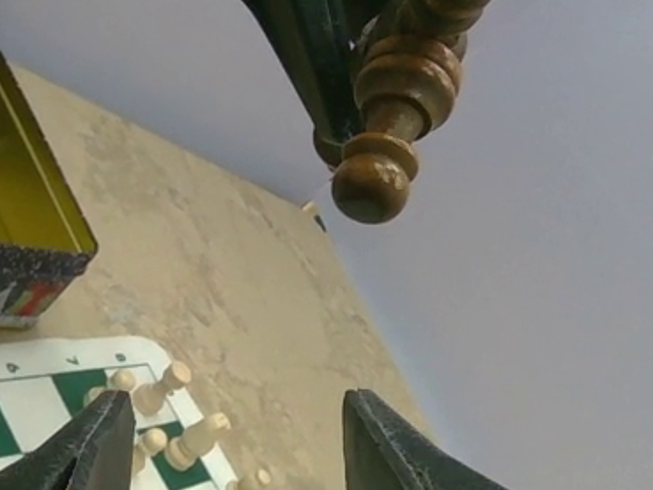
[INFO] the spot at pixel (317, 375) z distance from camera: 58.1 centimetres.
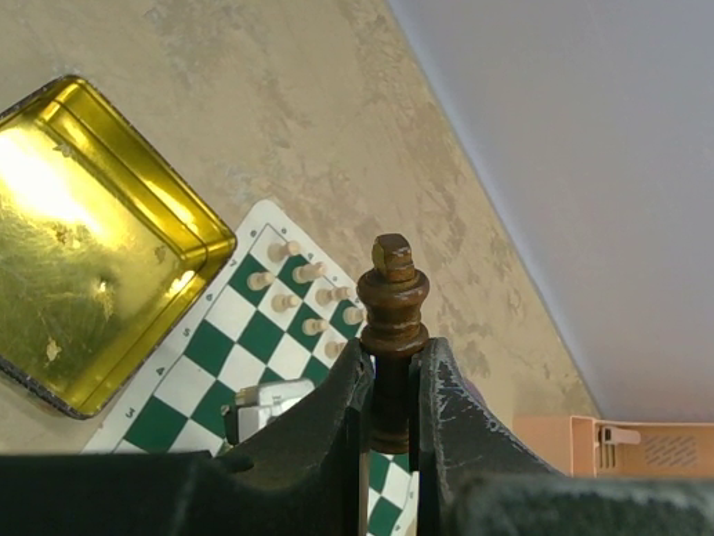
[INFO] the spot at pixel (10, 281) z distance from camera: 43.0 centimetres.
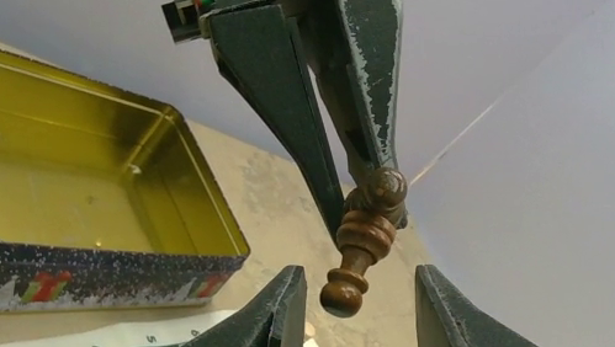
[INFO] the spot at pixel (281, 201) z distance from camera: 59.9 centimetres.
